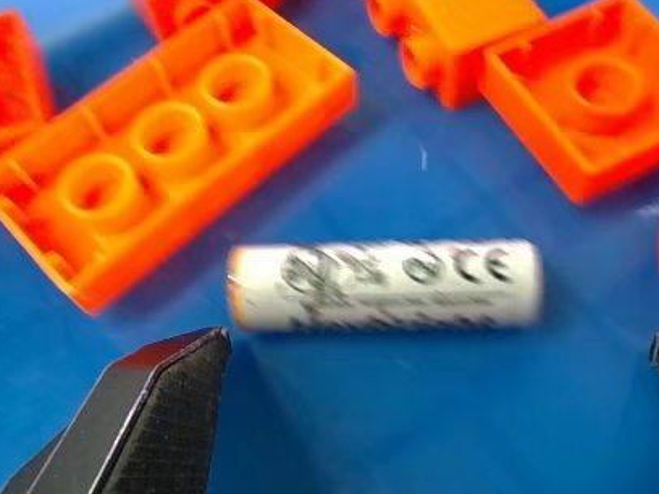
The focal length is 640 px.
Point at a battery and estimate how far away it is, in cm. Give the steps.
Location: (477, 284)
Edge pixels: (228, 289), (541, 283)
Apparent size = √((541 − 228)² + (289 − 283)²) = 313 px
Physical size ≈ 4.9 cm
Distance = focal length × physical size / apparent size = 640 × 4.9 / 313 = 10.0 cm
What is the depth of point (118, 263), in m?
0.102
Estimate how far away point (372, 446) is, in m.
0.100
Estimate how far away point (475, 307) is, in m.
0.100
